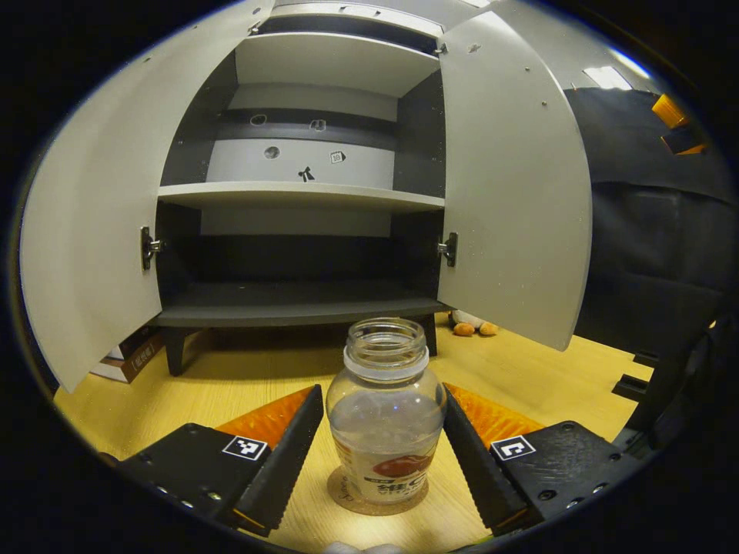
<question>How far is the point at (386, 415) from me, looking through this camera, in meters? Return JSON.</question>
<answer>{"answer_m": 0.099}</answer>
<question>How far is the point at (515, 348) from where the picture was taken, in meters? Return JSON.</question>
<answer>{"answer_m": 0.457}</answer>
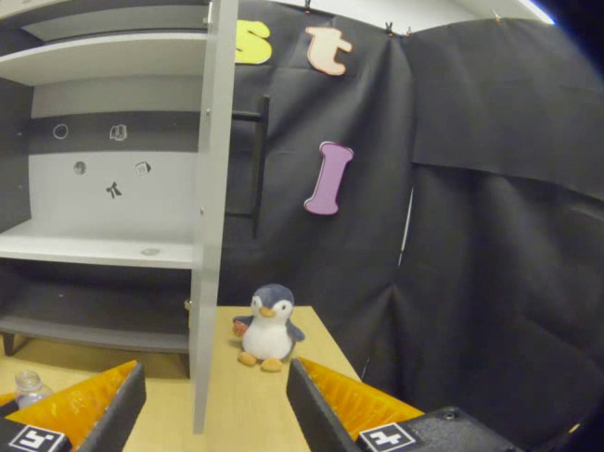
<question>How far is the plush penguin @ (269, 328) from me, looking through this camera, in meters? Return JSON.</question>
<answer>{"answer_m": 0.709}</answer>
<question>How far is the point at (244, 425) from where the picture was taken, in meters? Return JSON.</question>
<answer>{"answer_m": 0.473}</answer>
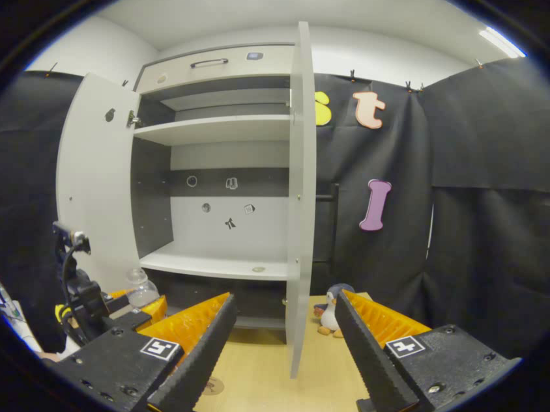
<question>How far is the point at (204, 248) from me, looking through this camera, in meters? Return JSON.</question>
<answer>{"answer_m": 0.728}</answer>
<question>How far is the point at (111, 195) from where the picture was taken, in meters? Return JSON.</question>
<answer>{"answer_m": 0.421}</answer>
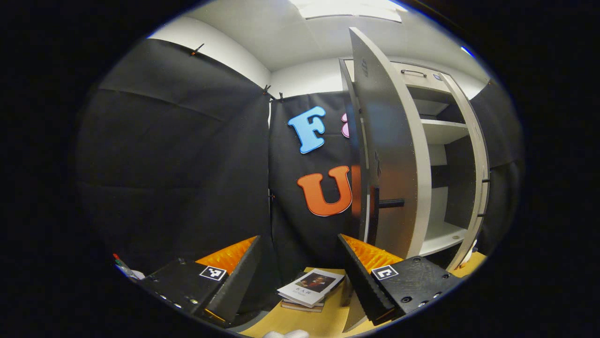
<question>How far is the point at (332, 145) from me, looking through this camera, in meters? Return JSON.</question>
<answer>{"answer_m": 0.954}</answer>
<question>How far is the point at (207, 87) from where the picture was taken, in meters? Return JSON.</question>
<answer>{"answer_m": 0.520}</answer>
